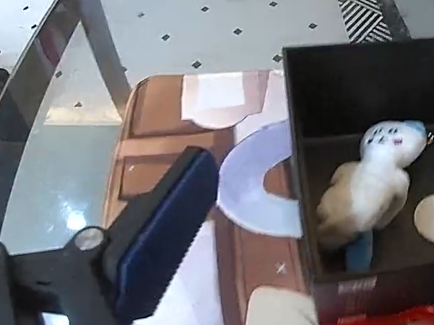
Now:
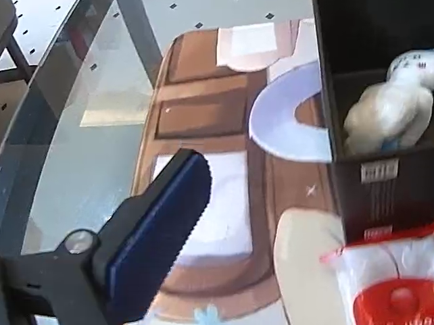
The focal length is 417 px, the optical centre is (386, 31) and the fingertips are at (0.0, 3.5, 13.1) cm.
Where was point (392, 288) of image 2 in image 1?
out of view
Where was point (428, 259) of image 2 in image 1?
out of view
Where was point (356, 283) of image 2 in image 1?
out of view
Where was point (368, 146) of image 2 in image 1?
[342, 239]
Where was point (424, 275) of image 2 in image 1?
out of view
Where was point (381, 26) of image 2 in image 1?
[356, 96]
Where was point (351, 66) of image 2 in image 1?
[323, 132]
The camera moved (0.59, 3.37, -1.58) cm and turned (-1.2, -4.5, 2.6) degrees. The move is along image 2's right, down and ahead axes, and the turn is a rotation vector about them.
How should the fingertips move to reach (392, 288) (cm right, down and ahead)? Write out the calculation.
Same point in image 1: out of view, so can't triangulate
Estimated depth ≈ 13.9 cm
Right of the camera ≈ 0.2 cm
Down from the camera ≈ 10.0 cm
Offset = (right, down, depth) − fingertips = (0.2, 10.0, 13.9) − (0.0, 3.5, 13.1) = (0.2, 6.5, 0.8) cm
If I closed now, would that point be between the fingertips? no
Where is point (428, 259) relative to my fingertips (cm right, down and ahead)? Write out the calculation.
Same point in image 1: out of view, so can't triangulate
Estimated depth ≈ 15.0 cm
Right of the camera ≈ 1.7 cm
Down from the camera ≈ 9.3 cm
Offset = (right, down, depth) − fingertips = (1.7, 9.3, 15.0) − (0.0, 3.5, 13.1) = (1.7, 5.8, 1.9) cm
If I closed now, would that point be between the fingertips? no
